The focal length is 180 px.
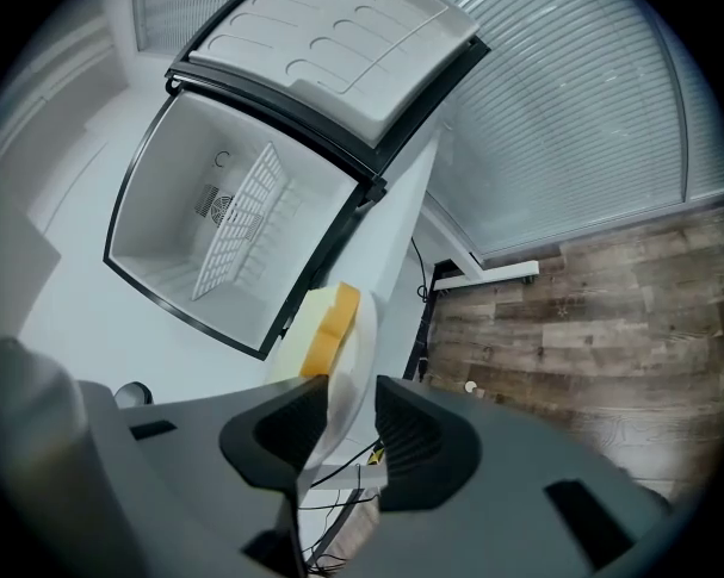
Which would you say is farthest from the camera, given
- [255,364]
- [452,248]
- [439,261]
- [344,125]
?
[439,261]

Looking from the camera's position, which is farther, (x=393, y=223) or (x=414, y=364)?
(x=414, y=364)

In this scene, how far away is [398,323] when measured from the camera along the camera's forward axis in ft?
3.164

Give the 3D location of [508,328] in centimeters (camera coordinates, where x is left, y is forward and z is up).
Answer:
(-64.2, 66.1, -17.1)

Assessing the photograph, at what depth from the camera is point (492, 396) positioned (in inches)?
22.72

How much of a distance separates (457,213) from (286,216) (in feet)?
2.550

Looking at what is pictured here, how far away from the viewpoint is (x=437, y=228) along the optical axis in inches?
26.58

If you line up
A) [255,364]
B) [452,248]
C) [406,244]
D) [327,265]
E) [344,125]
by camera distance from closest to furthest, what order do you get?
[406,244] < [344,125] < [327,265] < [255,364] < [452,248]

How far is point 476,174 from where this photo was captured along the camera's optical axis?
1.894 ft

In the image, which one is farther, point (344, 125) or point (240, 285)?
point (240, 285)

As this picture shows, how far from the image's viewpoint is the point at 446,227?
689 mm

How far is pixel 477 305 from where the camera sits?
84.8 cm

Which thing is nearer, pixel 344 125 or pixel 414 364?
pixel 344 125

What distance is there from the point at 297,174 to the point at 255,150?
0.419 feet

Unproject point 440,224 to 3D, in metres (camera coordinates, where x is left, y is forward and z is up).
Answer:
(-0.316, 0.672, 0.257)

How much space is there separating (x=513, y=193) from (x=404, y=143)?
0.661m

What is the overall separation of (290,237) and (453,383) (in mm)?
910

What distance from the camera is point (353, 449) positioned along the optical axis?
0.742m

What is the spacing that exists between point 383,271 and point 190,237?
58.1 centimetres

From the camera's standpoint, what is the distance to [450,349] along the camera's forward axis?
861 millimetres

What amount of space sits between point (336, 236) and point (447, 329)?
873 mm

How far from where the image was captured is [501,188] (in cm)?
57.5

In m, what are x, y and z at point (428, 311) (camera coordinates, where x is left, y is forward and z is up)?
(-0.407, 1.063, -0.138)
